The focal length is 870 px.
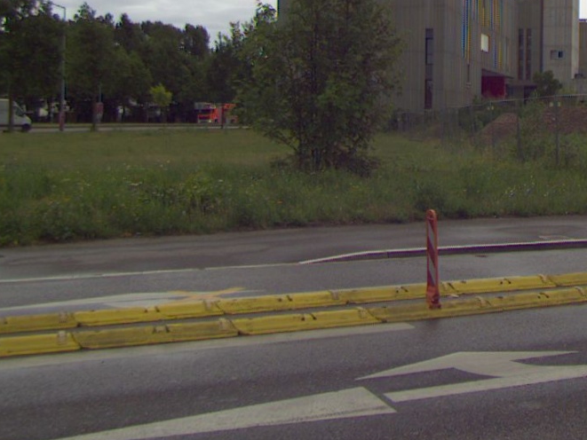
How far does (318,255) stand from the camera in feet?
31.7

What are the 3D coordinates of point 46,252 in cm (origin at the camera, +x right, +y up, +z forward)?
(-255, -30, 985)

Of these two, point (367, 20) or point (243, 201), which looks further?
point (367, 20)

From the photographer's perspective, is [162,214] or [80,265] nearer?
[80,265]

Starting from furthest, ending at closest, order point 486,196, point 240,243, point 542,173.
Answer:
point 542,173, point 486,196, point 240,243

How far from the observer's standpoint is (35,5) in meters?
65.3

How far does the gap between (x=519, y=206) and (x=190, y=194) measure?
193 inches

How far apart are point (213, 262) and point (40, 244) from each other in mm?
2319

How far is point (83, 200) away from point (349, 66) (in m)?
8.96

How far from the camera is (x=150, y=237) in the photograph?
10.8 m

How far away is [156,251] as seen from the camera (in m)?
9.93

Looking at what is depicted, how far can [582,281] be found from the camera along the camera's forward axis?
7.97 meters

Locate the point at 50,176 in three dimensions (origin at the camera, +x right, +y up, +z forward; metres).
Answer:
(-4.07, 0.76, 15.79)

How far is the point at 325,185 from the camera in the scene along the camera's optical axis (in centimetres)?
1531

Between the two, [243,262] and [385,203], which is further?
[385,203]

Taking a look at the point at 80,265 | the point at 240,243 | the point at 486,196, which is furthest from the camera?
the point at 486,196

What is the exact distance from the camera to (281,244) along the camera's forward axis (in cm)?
1040

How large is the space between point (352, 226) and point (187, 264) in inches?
116

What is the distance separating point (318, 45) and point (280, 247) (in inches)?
443

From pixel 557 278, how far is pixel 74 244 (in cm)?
564

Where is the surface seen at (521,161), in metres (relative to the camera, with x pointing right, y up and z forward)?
(5.38, 1.29, 20.15)

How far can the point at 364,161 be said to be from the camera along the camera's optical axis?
20301 millimetres

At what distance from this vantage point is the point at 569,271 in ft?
26.4
